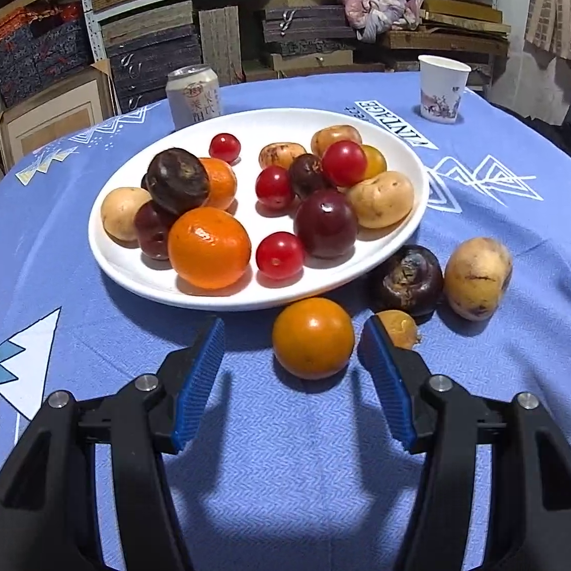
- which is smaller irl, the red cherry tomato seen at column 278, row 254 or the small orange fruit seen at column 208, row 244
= red cherry tomato
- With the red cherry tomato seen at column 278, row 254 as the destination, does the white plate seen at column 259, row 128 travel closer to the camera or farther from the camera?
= closer
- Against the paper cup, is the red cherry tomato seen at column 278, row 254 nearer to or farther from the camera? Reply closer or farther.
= closer
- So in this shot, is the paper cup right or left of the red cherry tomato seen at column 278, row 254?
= right
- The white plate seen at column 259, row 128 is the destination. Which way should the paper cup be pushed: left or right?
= left
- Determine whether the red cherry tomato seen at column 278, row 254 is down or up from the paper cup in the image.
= down
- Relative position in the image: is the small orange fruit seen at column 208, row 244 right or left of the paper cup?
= left
